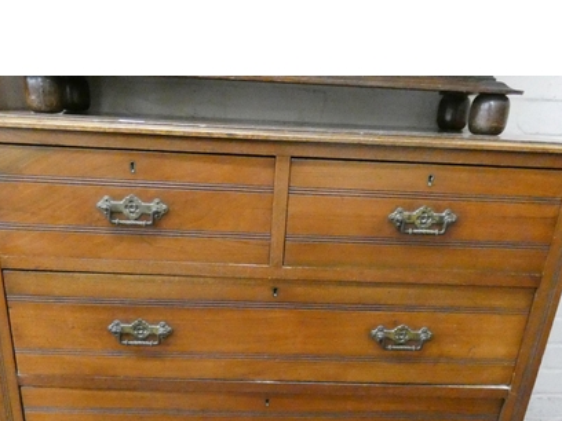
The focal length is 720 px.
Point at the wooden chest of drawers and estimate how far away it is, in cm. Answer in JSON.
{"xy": [266, 318], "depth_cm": 130.9}
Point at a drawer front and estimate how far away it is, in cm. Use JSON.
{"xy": [262, 330], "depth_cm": 131.8}
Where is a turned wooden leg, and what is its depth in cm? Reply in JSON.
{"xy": [489, 114], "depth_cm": 131.6}
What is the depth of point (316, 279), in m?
1.282
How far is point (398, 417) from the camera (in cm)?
140.0
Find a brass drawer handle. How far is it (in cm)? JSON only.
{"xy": [132, 211], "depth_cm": 121.7}
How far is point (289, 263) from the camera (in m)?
1.269
